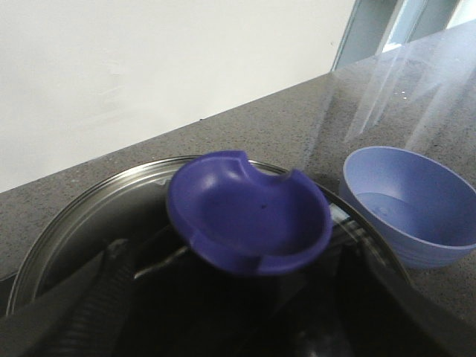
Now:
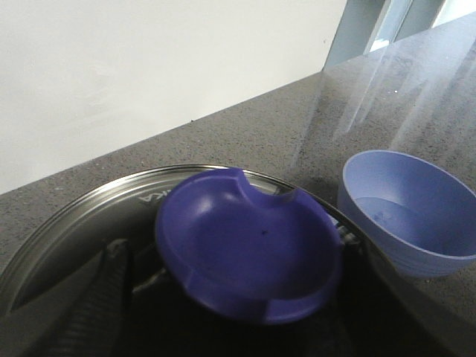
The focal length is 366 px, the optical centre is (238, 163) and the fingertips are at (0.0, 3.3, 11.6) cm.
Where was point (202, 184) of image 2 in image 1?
[208, 163]
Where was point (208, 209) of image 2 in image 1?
[213, 185]
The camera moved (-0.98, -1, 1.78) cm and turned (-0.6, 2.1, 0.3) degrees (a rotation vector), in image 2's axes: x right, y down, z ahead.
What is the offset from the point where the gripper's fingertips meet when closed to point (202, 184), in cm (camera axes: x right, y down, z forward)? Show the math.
In image 1: (208, 163)
Lens distortion: small
Without the rotation = (208, 163) rotated by (0.6, -2.1, -0.3) degrees = (194, 159)
Shift in y = 159 − 184 = -25 px
Pixels from centre = 159 − 163 = -4 px
Depth = (focal length × move down − pixels from centre × move ahead) / shift = (366 × (-1) − (-4) × 1.78) / (-25) = (-366 − (-7.12)) / (-25) = -358.88 / (-25) = 14.4 cm
Right of the camera = (x − centre x) × depth / focal length = (202 − 238) × 14.4 / 366 = -1.4 cm
Down from the camera = (y − centre y) × depth / focal length = (184 − 163) × 14.4 / 366 = 0.8 cm
From the fingertips = (right, down, depth) − fingertips = (-1.4, 0.8, 14.4) − (0.0, 3.3, 11.6) = (-1.4, -2.5, 2.8) cm
Between the fingers? no
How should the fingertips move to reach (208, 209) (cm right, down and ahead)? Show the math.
In image 1: (213, 185)
Lens distortion: small
Without the rotation = (213, 185) rotated by (0.6, -2.1, -0.3) degrees = (200, 181)
Shift in y = 181 − 209 = -28 px
Pixels from centre = 181 − 163 = 18 px
Depth = (focal length × move down − pixels from centre × move ahead) / shift = (366 × (-1) − 18 × 1.78) / (-28) = (-366 − 32.04) / (-28) = -398.04 / (-28) = 14.2 cm
Right of the camera = (x − centre x) × depth / focal length = (208 − 238) × 14.2 / 366 = -1.2 cm
Down from the camera = (y − centre y) × depth / focal length = (209 − 163) × 14.2 / 366 = 1.8 cm
From the fingertips = (right, down, depth) − fingertips = (-1.2, 1.8, 14.2) − (0.0, 3.3, 11.6) = (-1.2, -1.5, 2.6) cm
Between the fingers? no
